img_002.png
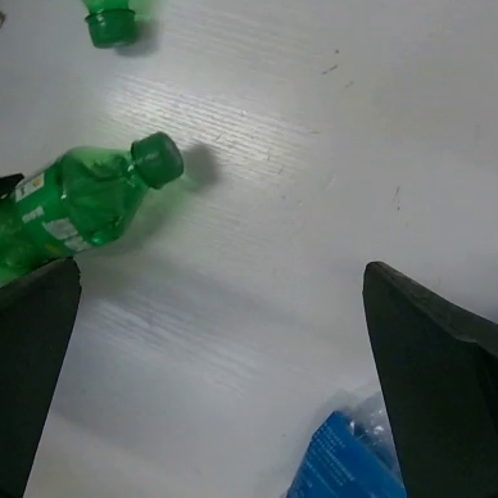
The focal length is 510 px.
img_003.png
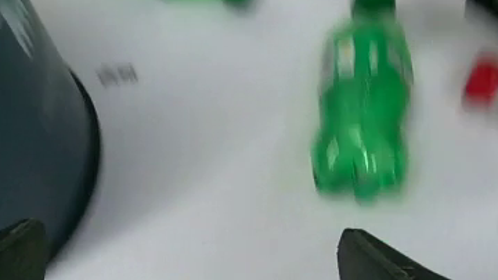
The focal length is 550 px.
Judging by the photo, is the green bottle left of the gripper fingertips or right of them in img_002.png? left
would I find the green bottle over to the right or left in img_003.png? right
